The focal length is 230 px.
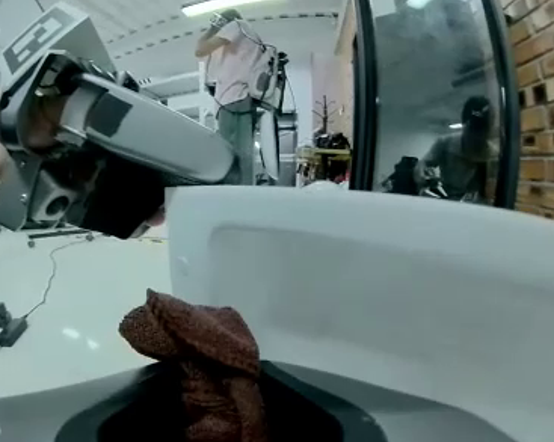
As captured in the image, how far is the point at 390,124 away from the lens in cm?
57.0

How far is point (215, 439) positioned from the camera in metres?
0.07

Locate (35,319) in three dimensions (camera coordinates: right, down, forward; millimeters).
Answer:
(-759, 301, 425)

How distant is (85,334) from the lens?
441 mm

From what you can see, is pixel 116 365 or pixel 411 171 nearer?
pixel 116 365

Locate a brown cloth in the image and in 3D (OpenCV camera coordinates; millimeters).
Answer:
(187, 331), at (-37, 47, 85)

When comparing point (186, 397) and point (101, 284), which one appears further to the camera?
point (101, 284)

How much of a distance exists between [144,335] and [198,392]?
3.6 cm

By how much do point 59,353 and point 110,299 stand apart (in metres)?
0.32

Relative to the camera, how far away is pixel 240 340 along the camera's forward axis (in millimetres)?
91

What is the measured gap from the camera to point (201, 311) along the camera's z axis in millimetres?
94

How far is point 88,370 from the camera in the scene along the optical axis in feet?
1.08

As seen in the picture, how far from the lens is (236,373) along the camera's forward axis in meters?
0.08

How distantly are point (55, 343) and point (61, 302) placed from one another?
0.893 ft

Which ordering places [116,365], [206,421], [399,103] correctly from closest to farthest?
[206,421]
[116,365]
[399,103]

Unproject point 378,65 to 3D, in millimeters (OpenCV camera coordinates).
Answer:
(282, -411, 554)

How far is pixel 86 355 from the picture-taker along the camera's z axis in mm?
371

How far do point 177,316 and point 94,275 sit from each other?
1.10 meters
